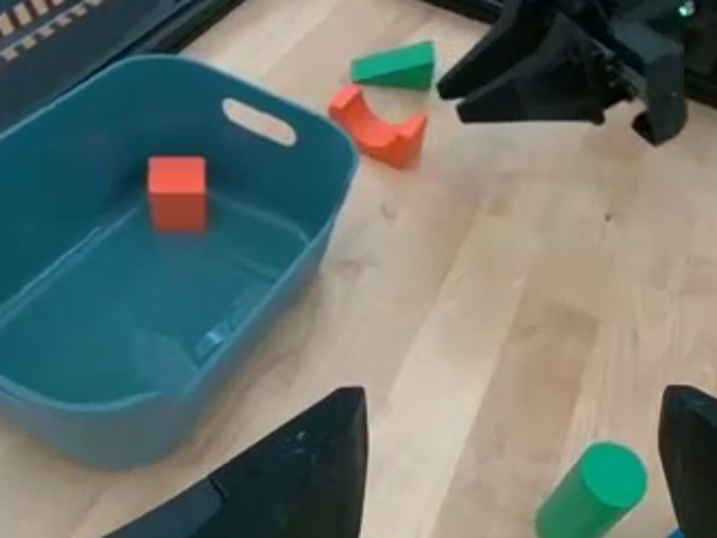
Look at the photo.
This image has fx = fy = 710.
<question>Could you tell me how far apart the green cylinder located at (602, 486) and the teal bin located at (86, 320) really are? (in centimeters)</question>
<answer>They're about 26.4 centimeters apart.</answer>
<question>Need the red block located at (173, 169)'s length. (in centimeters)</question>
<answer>4.2 centimeters end to end.</answer>
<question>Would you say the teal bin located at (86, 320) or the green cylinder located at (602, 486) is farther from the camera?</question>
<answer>The teal bin is further.</answer>
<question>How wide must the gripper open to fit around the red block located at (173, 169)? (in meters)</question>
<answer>I'd put it at 0.029 meters.</answer>
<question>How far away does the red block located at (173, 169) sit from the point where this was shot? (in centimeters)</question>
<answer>Depth: 39.5 centimeters.</answer>
